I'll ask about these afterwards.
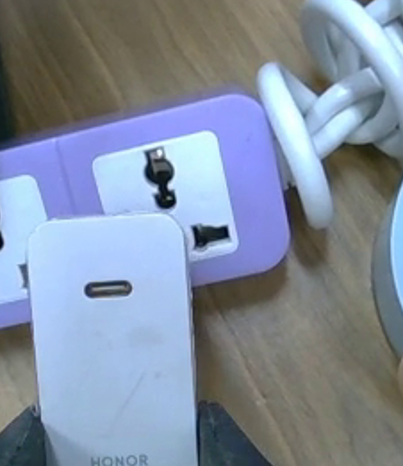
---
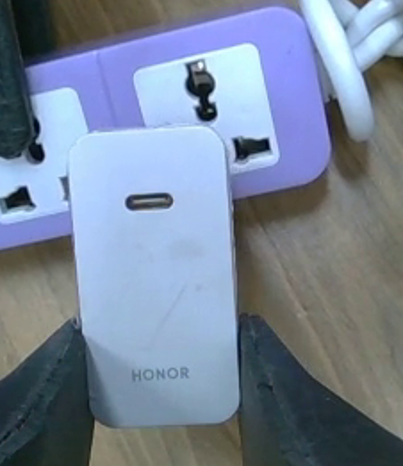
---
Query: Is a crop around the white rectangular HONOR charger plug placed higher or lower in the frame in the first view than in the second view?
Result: lower
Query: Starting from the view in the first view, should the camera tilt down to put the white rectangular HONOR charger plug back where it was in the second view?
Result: yes
